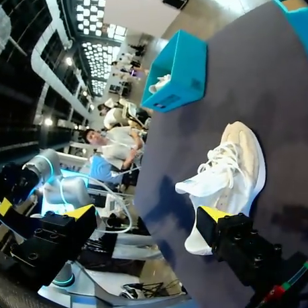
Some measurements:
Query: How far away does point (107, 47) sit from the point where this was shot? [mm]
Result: 5437 millimeters
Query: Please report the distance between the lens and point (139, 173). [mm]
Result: 1015 millimeters
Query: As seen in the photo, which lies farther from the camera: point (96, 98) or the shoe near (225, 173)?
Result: point (96, 98)
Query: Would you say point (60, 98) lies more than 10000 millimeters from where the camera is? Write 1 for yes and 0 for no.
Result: 0
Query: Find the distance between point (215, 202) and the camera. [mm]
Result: 203 millimeters
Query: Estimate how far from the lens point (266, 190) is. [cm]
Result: 20.8 centimeters
